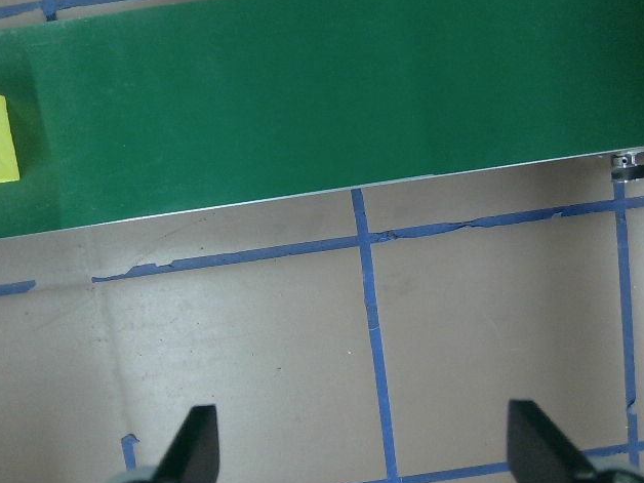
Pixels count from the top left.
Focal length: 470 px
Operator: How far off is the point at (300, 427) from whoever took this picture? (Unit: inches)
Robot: 18.1 inches
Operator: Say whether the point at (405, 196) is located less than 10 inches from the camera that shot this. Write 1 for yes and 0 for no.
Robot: 0
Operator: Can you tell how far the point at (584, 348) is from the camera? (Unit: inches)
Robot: 17.8 inches
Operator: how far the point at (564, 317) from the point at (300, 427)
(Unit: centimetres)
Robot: 27.3 centimetres
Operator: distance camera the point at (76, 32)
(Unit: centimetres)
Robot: 35.2 centimetres
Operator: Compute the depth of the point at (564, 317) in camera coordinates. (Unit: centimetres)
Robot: 44.9 centimetres
